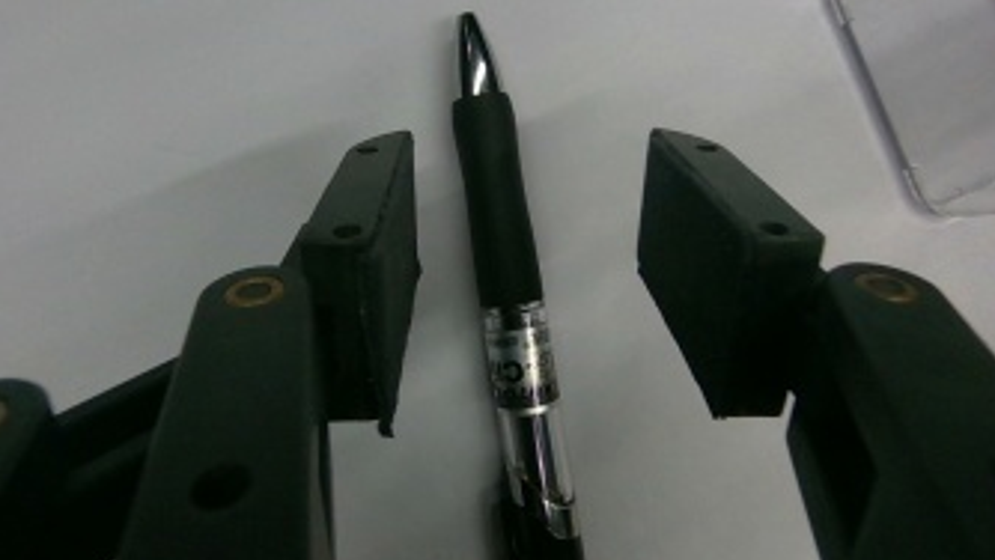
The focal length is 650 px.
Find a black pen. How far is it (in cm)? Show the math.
Pixel: (540, 516)
Edge pixels: (480, 295), (539, 286)
Apparent size = sqrt((539 - 480)**2 + (295 - 286)**2) = 60 px
Physical size ~ 1.1 cm
Distance from the camera = focal length * physical size / apparent size = 650 * 1.1 / 60 = 11.9 cm
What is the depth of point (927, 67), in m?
0.145
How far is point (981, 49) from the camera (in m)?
0.148
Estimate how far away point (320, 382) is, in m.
0.065
